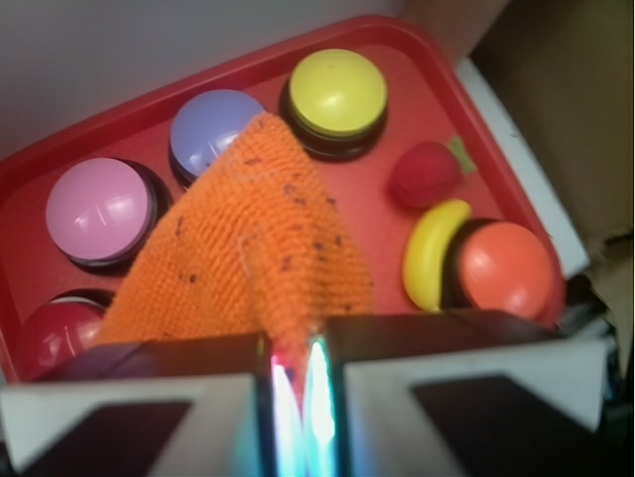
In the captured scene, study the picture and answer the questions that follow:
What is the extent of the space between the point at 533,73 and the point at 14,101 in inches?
15.59

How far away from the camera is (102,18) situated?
17.9 centimetres

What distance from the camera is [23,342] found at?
0.667ft

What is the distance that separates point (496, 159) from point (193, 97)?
0.238 meters

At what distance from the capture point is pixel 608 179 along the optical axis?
23.6 centimetres

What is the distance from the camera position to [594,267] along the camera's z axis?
0.871 feet

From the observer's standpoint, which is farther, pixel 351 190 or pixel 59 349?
pixel 351 190

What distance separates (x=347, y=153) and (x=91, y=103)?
0.635ft

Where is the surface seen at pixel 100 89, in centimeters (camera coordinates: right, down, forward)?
(-14.4, -11.0, 22.3)

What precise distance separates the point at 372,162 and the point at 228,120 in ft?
0.376

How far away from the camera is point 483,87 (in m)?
0.287

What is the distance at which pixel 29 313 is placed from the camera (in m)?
0.229

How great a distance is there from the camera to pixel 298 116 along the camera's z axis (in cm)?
23.4

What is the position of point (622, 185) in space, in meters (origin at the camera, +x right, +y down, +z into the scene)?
(0.249, -0.045, 0.227)

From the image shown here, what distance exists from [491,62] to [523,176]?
111 millimetres

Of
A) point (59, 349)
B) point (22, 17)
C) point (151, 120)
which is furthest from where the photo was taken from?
point (151, 120)

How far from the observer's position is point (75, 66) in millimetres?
198

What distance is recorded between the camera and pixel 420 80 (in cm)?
27.7

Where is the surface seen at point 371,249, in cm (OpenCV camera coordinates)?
(5.4, 0.5, 25.1)

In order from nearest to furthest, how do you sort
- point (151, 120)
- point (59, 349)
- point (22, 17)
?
1. point (22, 17)
2. point (59, 349)
3. point (151, 120)

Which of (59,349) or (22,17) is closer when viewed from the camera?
(22,17)

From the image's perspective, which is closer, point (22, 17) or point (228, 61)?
point (22, 17)

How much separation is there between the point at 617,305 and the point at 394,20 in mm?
304
